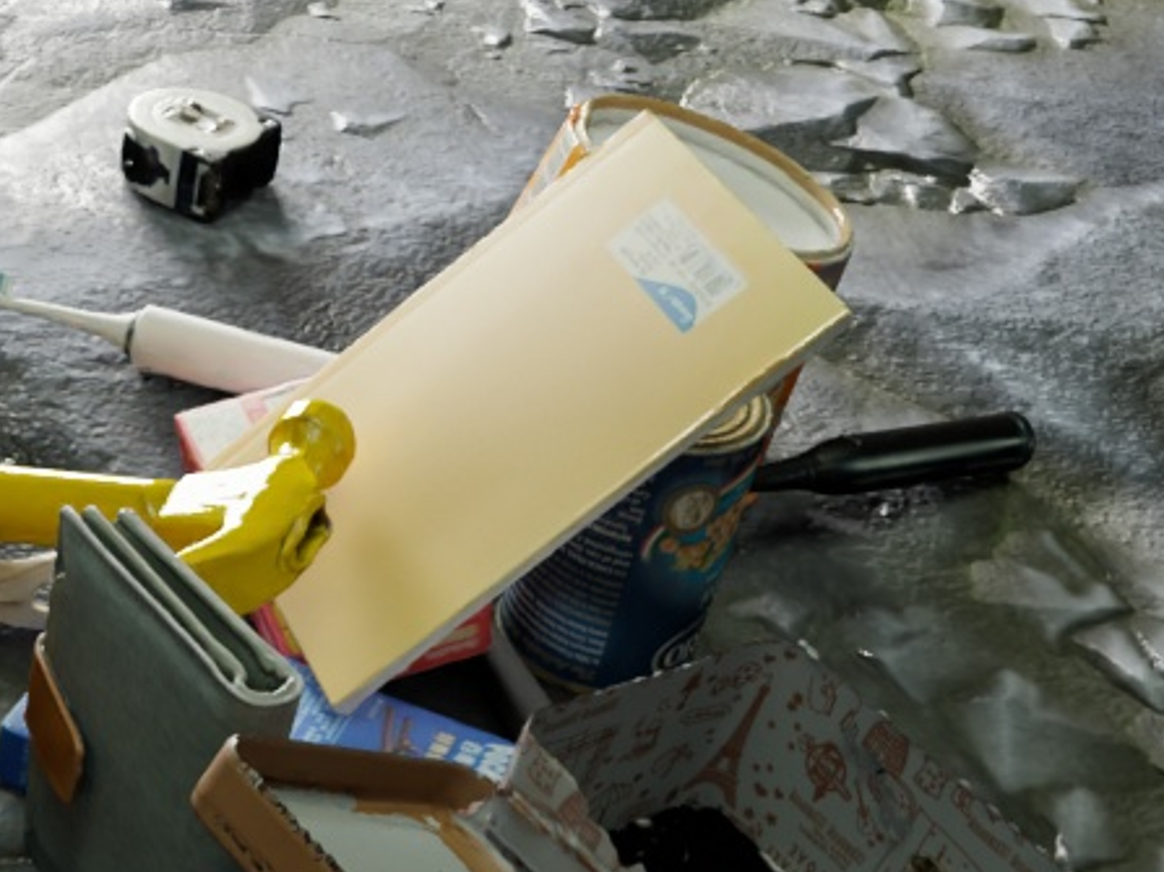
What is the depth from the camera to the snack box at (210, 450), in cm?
87.8
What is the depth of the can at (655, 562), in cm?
85.1
